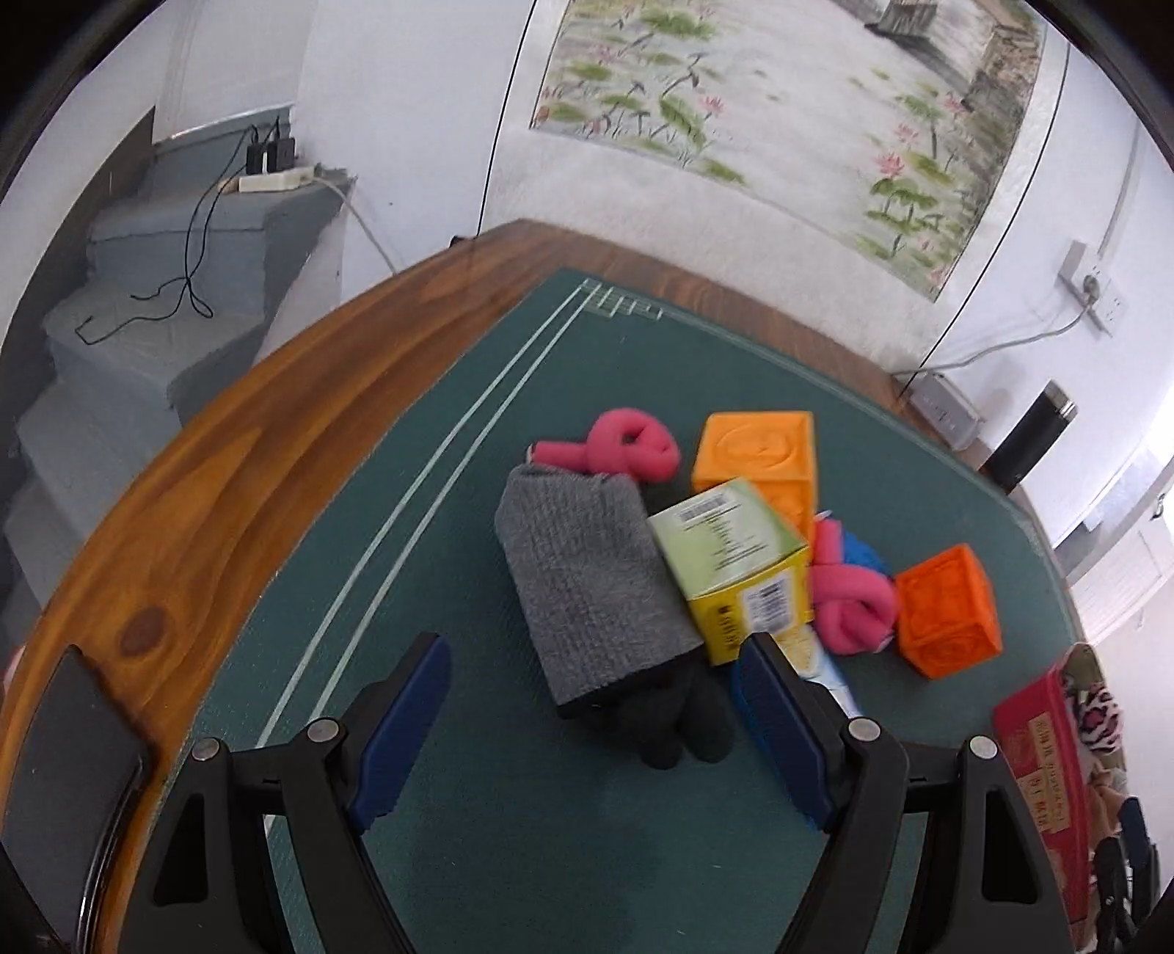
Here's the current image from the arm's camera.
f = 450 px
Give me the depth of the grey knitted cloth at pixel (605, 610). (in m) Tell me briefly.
Maybe 0.14 meters.

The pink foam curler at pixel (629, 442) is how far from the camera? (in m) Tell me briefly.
0.23 meters, roughly.

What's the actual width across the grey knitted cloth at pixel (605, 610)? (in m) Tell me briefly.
Around 0.05 meters, I'd say.

